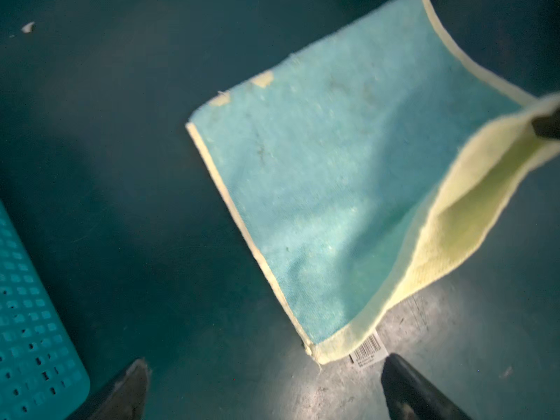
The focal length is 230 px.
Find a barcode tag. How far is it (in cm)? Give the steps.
Pixel: (367, 349)
Edges: (357, 366), (381, 342)
Span in the image = √((381 − 357)² + (366 − 342)²) = 34 px
Actual span ≈ 2.9 cm
Distance = focal length × actual span / span in the image = 230 × 2.9 / 34 = 19.6 cm
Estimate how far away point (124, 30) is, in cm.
23.1
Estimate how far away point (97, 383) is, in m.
0.203
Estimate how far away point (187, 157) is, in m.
0.220
